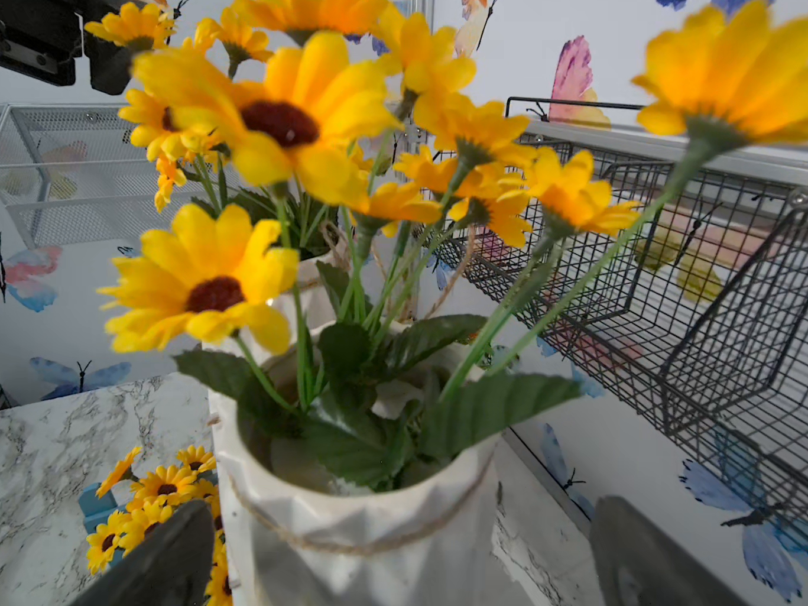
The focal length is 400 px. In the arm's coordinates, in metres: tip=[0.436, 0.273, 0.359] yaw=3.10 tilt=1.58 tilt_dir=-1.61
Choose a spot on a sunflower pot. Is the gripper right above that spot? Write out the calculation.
Sunflower pot: at (357, 570)
Spot straight below the gripper: (395, 524)
Offset right in the image ~ -0.009 m
Offset up in the image ~ -0.004 m
Image right, in the arm's axes = (cos(yaw), sin(yaw)) = (cos(3.10), sin(3.10)) = (-0.999, 0.042)
Image up, in the arm's axes = (-sin(yaw), cos(yaw)) = (-0.042, -0.999)
Move = offset right * image right + offset up * image up = -0.009 * (-0.999, 0.042) + (-0.004) * (-0.042, -0.999) = (0.009, 0.004) m
Goal = tip + move = (0.436, 0.273) + (0.009, 0.004) = (0.445, 0.277) m
Distance to move = sqrt(0.009**2 + 0.004**2) = 0.010 m
Lined up (within 0.02 m)? 0.010 < 0.02, so yes
